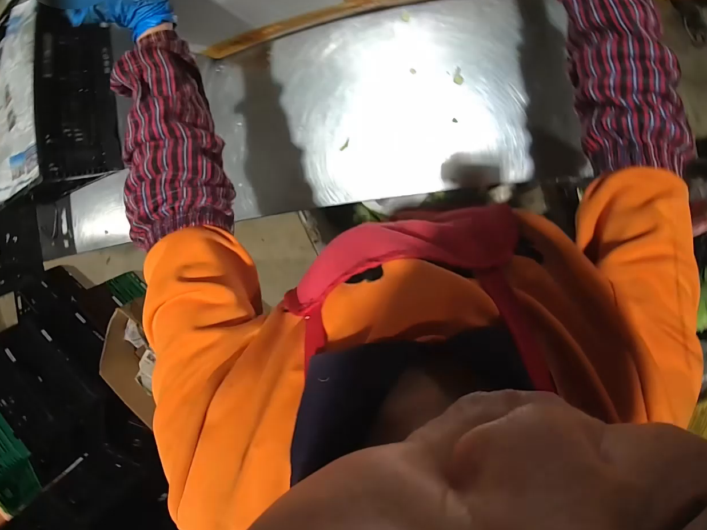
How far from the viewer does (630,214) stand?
184 millimetres

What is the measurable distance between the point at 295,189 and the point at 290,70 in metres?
0.221

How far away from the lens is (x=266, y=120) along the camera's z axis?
1.905 ft

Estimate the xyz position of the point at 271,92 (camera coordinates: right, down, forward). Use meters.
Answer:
(-0.139, -0.310, 0.563)

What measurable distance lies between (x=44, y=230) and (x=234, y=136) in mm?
808

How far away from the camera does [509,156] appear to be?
19.83 inches

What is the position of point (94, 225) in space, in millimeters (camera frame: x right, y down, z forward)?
(-698, -104, 760)

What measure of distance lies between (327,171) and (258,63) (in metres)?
0.248

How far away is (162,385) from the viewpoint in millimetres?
212

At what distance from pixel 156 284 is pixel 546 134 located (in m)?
0.591

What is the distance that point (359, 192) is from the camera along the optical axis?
581mm

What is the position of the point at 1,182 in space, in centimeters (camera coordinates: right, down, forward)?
(-81.3, -19.0, 48.9)

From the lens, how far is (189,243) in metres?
0.260

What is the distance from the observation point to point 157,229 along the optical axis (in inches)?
10.74

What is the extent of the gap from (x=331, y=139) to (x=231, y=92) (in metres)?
0.219

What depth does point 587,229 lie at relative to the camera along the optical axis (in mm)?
239

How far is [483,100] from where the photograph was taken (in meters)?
0.483
